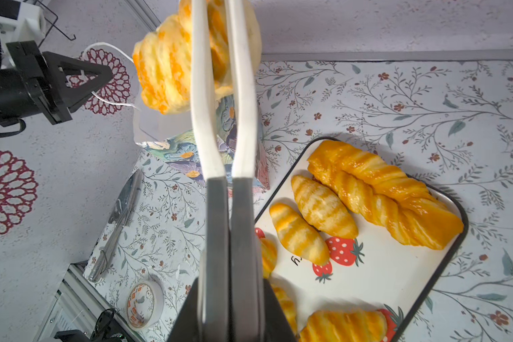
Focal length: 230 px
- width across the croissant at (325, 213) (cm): 6.5
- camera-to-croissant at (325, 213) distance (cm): 38.5
